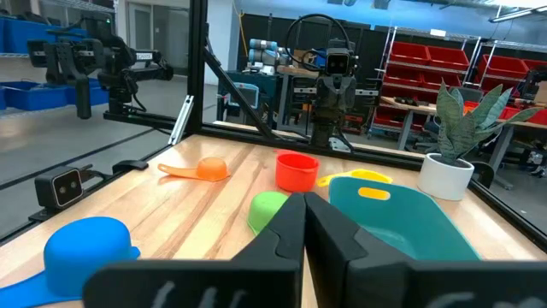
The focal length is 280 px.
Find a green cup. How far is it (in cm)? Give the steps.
Position in the image: (267, 204)
Edge pixels: (248, 225), (275, 192)
Span in pixels = √((275 - 248)² + (225 - 192)²) = 43 px
Physical span ≈ 6.2 cm
Distance = focal length · physical span / span in pixels = 280 · 6.2 / 43 = 40.4 cm
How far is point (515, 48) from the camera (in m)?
3.990
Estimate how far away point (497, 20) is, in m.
4.213
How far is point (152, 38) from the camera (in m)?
4.807
